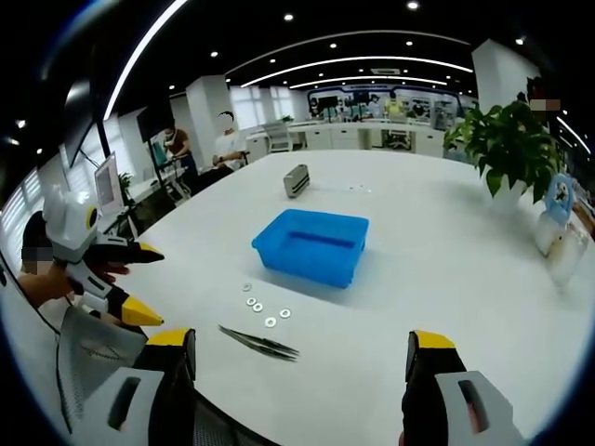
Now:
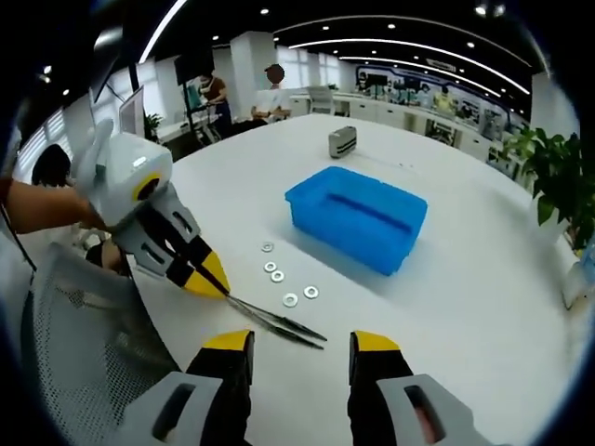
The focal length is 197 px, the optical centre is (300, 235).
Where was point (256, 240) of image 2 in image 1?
[236, 283]
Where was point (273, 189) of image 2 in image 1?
[243, 237]
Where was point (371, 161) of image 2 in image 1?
[323, 192]
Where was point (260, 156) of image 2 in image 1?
[228, 208]
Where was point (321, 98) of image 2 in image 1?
[277, 133]
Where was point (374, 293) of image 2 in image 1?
[335, 304]
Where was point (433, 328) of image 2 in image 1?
[393, 320]
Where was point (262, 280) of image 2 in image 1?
[246, 312]
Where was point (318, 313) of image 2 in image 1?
[293, 328]
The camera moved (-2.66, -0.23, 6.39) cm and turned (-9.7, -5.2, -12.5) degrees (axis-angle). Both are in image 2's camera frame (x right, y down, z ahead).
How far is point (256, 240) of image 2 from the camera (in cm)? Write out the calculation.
Same point in image 1: (236, 283)
Lens distortion: small
Corrected for the turn = (236, 283) rotated by (9.7, 5.2, 12.5) degrees = (251, 236)
Shift in x = 251 − 256 = -5 px, too small to triangulate
Estimated depth ≈ 26.6 cm
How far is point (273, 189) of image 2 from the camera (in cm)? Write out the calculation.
Same point in image 1: (243, 237)
Lens distortion: small
Corrected for the turn = (243, 237) rotated by (9.7, 5.2, 12.5) degrees = (266, 193)
Shift in x = 266 − 273 = -7 px, too small to triangulate
Estimated depth ≈ 36.5 cm
